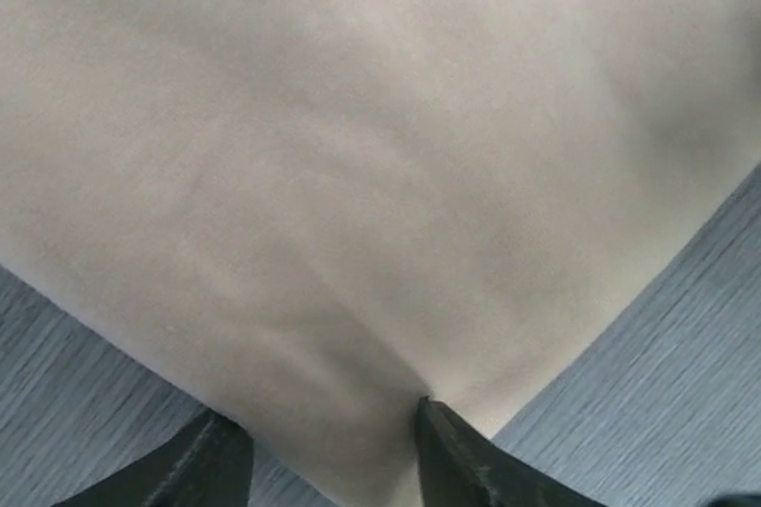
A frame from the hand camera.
1. Give the horizontal offset in the image from the fingertips to the tan cloth at x=340, y=189.
Right by 0.2 cm.
2. Estimate how much forward motion is left before the fingertips come level with the tan cloth at x=340, y=189.
Around 3.2 cm.
